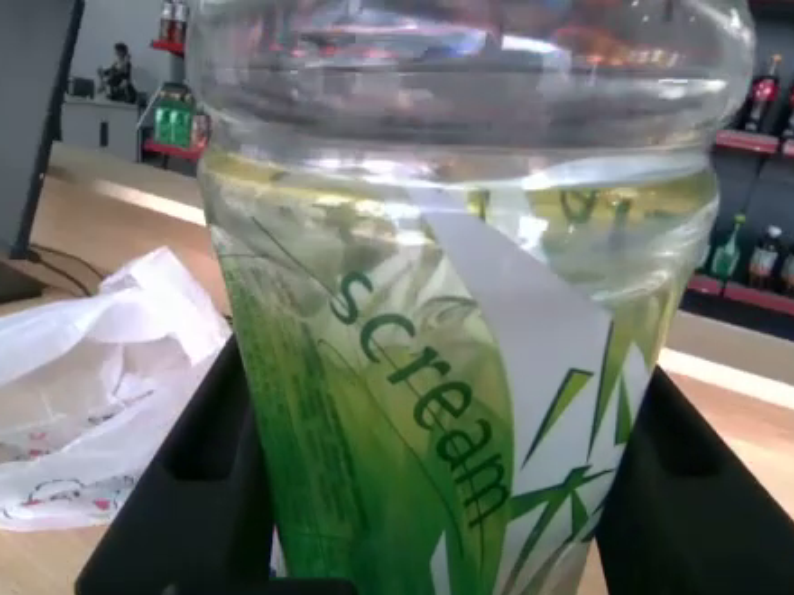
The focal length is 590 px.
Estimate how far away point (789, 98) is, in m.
1.681
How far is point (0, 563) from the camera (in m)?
0.377
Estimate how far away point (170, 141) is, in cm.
239.7
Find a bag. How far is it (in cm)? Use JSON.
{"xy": [6, 439], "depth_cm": 48.5}
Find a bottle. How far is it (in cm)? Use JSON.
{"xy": [767, 249], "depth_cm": 175.9}
